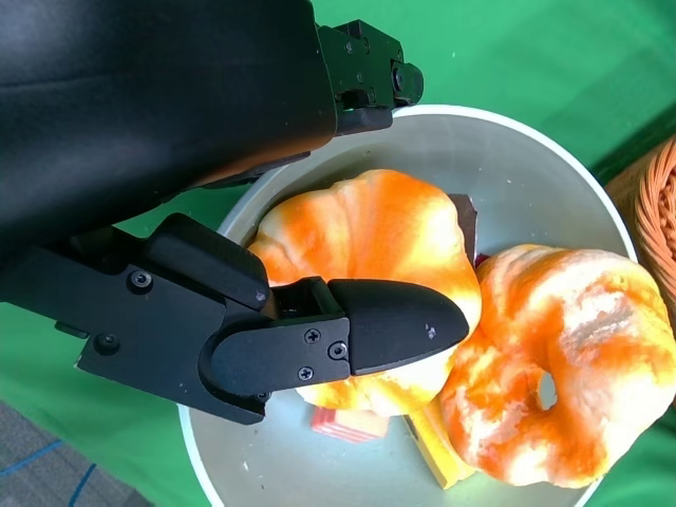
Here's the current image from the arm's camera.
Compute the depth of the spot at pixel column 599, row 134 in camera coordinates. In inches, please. around 10.9 in
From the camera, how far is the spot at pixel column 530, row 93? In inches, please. around 10.4 in
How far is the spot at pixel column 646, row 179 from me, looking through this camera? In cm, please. around 21.8 cm
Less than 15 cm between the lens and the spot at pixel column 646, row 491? no
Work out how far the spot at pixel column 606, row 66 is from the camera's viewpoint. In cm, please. around 27.4 cm
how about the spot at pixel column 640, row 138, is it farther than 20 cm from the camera yes
